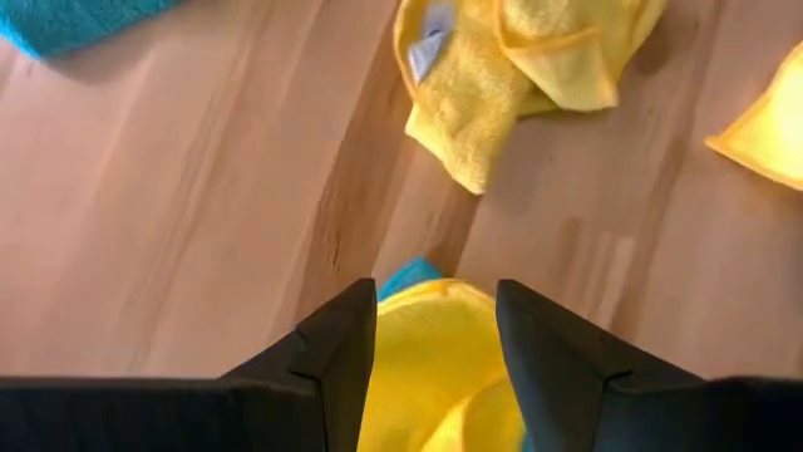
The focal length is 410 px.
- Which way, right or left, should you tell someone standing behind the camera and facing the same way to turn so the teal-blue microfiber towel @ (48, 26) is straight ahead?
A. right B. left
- B. left
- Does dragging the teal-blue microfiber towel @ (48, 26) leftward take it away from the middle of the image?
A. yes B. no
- A. yes
